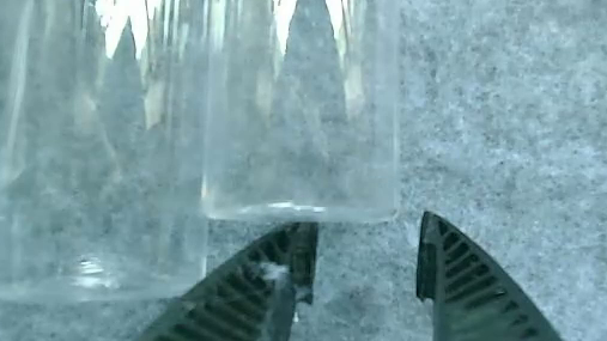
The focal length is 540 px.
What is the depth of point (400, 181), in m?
0.138
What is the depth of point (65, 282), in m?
0.133
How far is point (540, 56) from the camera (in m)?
0.143
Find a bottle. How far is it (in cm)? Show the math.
Position in the image: (101, 220)
Edges: (13, 70), (205, 74)
Size in pixels = sqrt((205 - 13)^2 + (74 - 70)^2) = 192 px
True size ≈ 5.0 cm
Distance = focal length * true size / size in pixels = 540 * 5.0 / 192 = 14.1 cm
